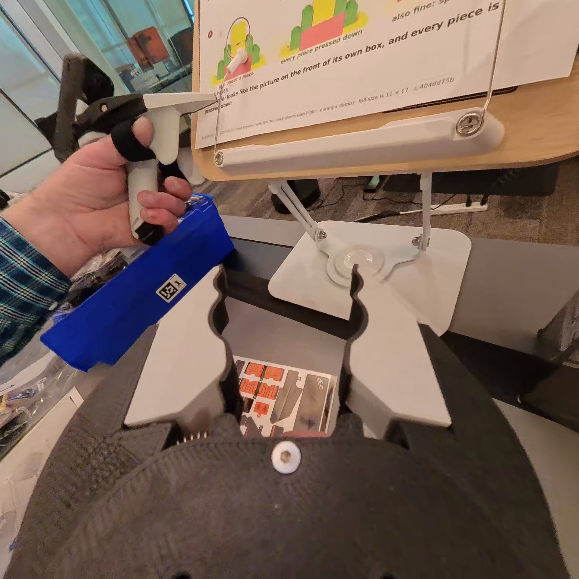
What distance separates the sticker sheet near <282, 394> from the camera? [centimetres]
approximately 24.9cm
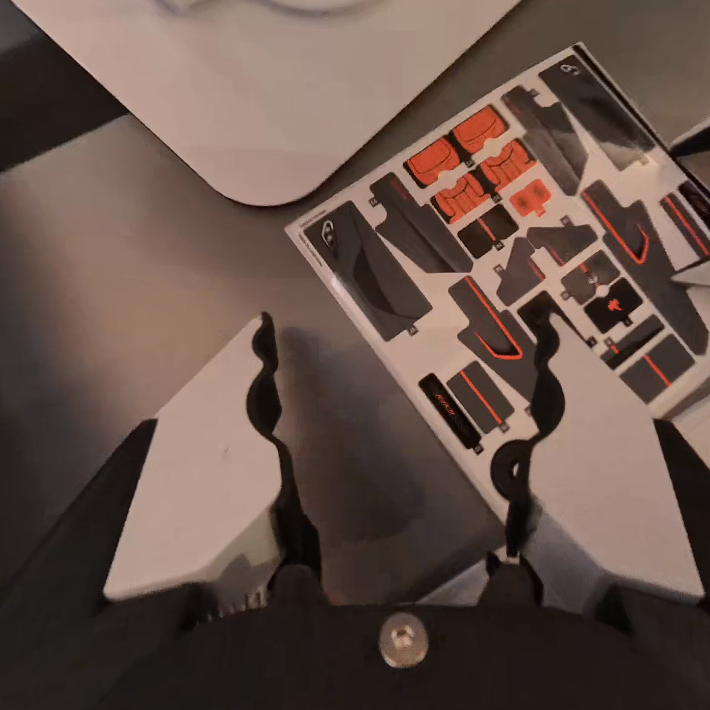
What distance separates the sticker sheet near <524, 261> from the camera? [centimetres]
approximately 16.2cm
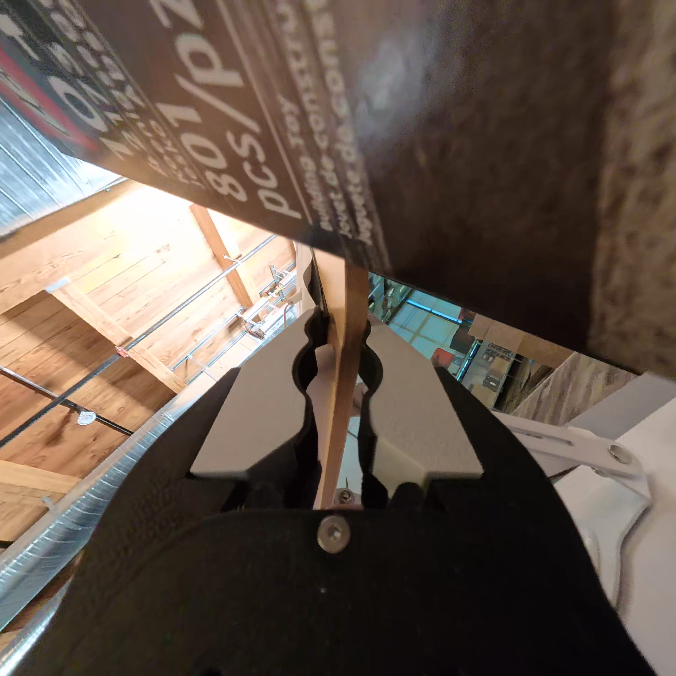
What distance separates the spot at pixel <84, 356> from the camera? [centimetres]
approximately 241.6cm
